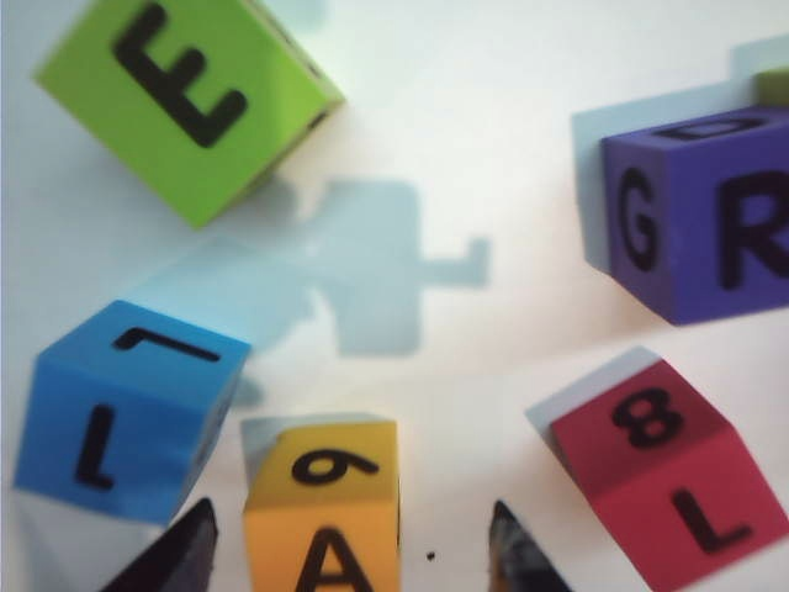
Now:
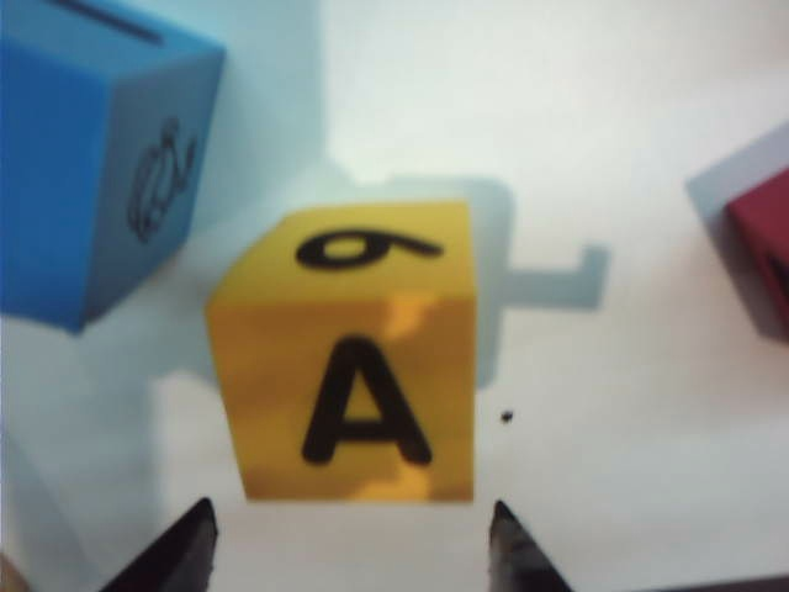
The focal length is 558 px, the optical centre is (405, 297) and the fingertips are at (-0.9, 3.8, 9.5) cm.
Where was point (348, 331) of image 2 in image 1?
[323, 523]
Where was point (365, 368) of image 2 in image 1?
[333, 543]
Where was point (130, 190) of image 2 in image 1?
[198, 448]
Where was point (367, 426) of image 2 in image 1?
[334, 576]
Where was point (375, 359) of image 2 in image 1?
[339, 540]
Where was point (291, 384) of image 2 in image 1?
[289, 556]
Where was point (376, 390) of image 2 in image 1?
[340, 556]
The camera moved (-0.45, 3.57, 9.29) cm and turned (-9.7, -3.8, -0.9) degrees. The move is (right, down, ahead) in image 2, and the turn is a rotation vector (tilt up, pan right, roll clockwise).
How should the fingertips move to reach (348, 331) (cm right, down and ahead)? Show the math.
Same point in image 1: (323, 523)
Lens distortion: small
With the camera's turn undone = (323, 523) rotated by (9.7, 3.8, 0.9) degrees = (361, 417)
Shift in y = 417 − 331 = 86 px
Pixels from centre = 417 − 297 = 120 px
Depth = (focal length × move down − pixels from centre × move ahead) ÷ shift = (558 × 3.57 − 120 × 9.29) ÷ 86 = (1992.06 − 1114.8) ÷ 86 = 877.26 ÷ 86 = 10.2 cm
Right of the camera = (x − centre x) × depth ÷ focal length = (348 − 405) × 10.2 ÷ 558 = -1.0 cm
Down from the camera = (y − centre y) × depth ÷ focal length = (331 − 297) × 10.2 ÷ 558 = 0.6 cm
From the fingertips = (right, down, depth) − fingertips = (-1.0, 0.6, 10.2) − (-0.9, 3.8, 9.5) = (-0.1, -3.2, 0.7) cm
Between the fingers? no
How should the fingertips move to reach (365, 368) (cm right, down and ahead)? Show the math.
Same point in image 1: (333, 543)
Lens distortion: small
With the camera's turn undone = (333, 543) rotated by (9.7, 3.8, 0.9) degrees = (371, 435)
Shift in y = 435 − 368 = 67 px
Pixels from centre = 435 − 297 = 138 px
Depth = (focal length × move down − pixels from centre × move ahead) ÷ shift = (558 × 3.57 − 138 × 9.29) ÷ 67 = (1992.06 − 1282.02) ÷ 67 = 710.04 ÷ 67 = 10.6 cm
Right of the camera = (x − centre x) × depth ÷ focal length = (365 − 405) × 10.6 ÷ 558 = -0.8 cm
Down from the camera = (y − centre y) × depth ÷ focal length = (368 − 297) × 10.6 ÷ 558 = 1.3 cm
From the fingertips = (right, down, depth) − fingertips = (-0.8, 1.3, 10.6) − (-0.9, 3.8, 9.5) = (0.1, -2.5, 1.1) cm
Between the fingers? no
